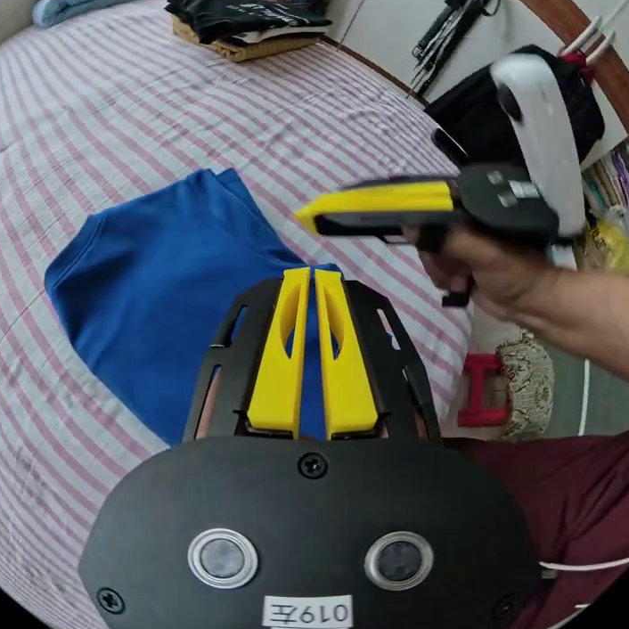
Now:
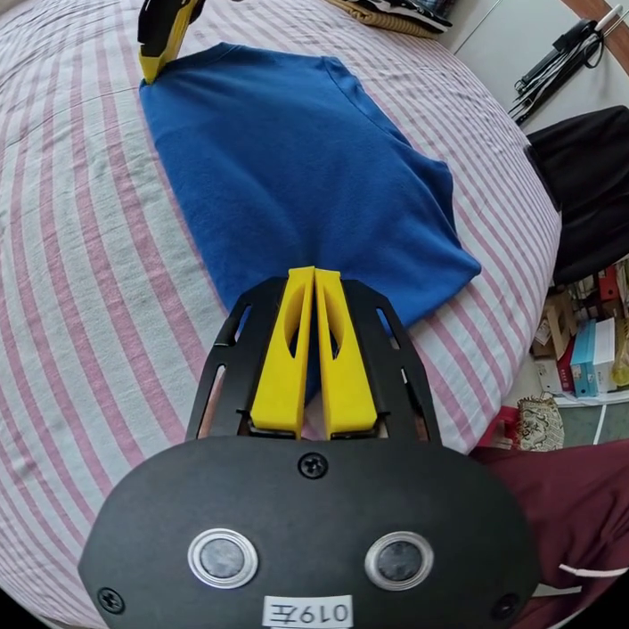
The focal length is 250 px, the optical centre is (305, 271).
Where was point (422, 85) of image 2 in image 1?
[308, 129]
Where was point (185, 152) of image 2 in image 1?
[120, 372]
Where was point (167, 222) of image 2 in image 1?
[140, 427]
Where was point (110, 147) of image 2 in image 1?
[62, 375]
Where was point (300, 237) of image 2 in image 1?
hidden
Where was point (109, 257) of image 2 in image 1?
[118, 462]
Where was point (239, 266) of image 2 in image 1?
hidden
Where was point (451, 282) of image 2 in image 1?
hidden
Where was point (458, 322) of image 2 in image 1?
hidden
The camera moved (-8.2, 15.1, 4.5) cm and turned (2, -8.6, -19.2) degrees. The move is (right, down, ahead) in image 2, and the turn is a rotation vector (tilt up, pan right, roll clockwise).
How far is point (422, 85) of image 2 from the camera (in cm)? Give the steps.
Match in image 1: (308, 129)
Lens distortion: too large to triangulate
Depth by eye ~ 40.1 cm
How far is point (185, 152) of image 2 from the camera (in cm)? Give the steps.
Match in image 1: (120, 372)
Lens distortion: too large to triangulate
Depth by eye ~ 18.8 cm
